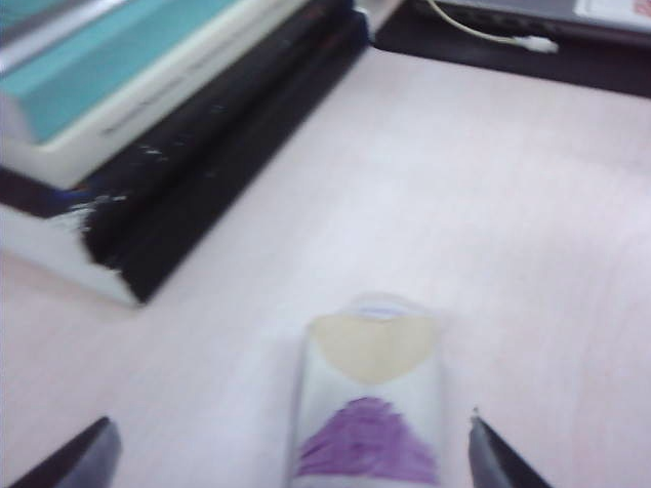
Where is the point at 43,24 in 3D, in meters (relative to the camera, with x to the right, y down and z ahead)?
(-0.123, -0.096, 0.206)

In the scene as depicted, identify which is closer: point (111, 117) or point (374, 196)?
point (111, 117)

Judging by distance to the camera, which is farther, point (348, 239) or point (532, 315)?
point (348, 239)

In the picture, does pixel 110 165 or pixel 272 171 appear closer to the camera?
pixel 110 165

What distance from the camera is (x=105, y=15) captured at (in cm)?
22.2

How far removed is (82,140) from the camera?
21.4 centimetres

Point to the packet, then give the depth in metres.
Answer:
(370, 409), 0.164 metres

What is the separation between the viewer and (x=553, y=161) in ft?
0.949

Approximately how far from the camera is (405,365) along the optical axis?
175 mm

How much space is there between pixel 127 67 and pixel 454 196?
0.186m

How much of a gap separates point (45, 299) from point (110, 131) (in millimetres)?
89

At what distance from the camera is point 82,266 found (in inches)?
8.67

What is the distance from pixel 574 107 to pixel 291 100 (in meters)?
0.199

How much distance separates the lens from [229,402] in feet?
0.638

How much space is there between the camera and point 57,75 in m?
0.198

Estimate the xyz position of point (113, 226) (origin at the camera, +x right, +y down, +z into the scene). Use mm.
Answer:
(-96, -8, 214)

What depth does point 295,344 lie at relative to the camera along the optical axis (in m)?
0.211

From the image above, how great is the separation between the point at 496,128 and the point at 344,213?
5.12 inches
